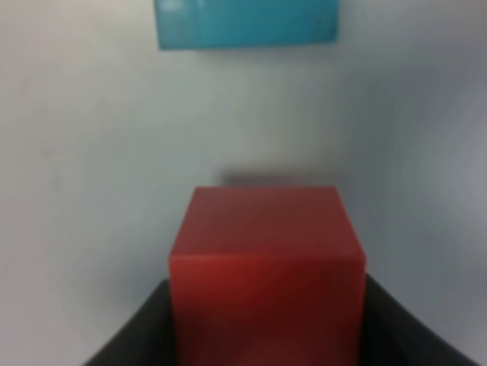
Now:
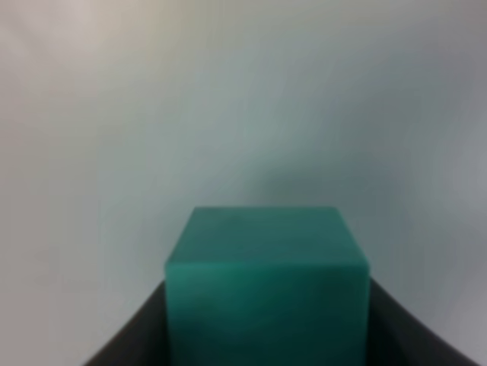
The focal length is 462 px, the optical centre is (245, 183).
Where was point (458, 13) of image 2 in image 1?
out of view
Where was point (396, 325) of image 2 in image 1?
on the gripper
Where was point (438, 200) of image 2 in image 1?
out of view
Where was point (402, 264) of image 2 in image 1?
out of view
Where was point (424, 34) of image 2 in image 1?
out of view
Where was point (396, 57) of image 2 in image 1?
out of view
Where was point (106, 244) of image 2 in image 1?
out of view
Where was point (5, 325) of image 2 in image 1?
out of view
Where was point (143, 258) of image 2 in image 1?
out of view
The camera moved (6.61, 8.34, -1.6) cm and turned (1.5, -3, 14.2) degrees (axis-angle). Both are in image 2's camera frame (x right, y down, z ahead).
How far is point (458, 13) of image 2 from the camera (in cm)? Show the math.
Match in image 1: out of view, so can't triangulate
Depth by eye ≈ 19.7 cm
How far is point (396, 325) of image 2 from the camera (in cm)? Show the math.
Match in image 1: it moves with the camera, so can't triangulate
Depth by eye ≈ 10.8 cm
